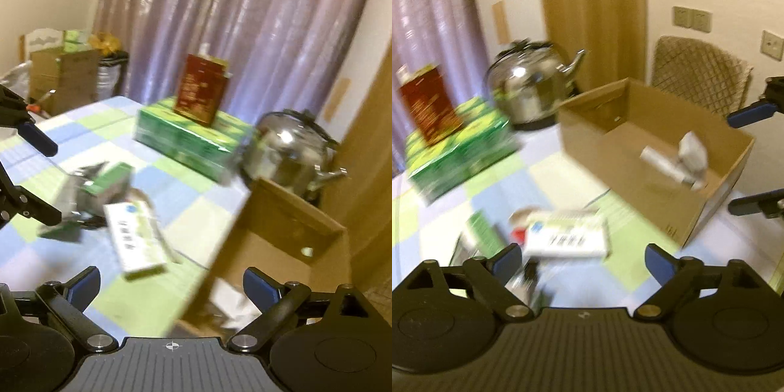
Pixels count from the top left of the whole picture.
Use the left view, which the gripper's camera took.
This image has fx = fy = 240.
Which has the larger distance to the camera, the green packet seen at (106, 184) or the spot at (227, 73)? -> Looks like the spot at (227, 73).
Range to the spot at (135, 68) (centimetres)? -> Roughly 159.0 centimetres.
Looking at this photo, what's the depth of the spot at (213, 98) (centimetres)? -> Approximately 57.3 centimetres.
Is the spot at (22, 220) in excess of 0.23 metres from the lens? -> Yes
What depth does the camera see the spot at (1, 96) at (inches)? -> About 6.3 inches from the camera.
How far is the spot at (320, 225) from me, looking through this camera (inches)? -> Looks like 17.5 inches.
